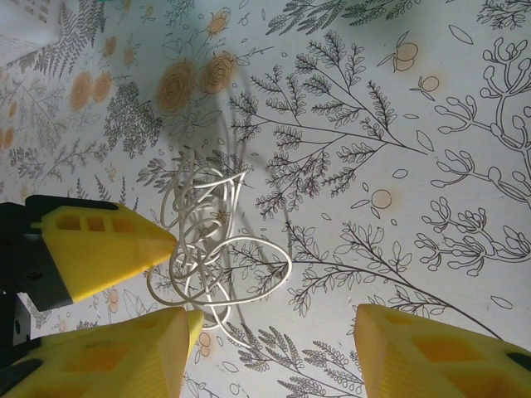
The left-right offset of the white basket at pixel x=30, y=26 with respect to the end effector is 249 mm to the left.
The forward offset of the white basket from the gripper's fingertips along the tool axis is 315 mm.
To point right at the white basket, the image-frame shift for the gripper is up.
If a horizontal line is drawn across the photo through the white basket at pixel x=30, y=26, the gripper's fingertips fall below it.
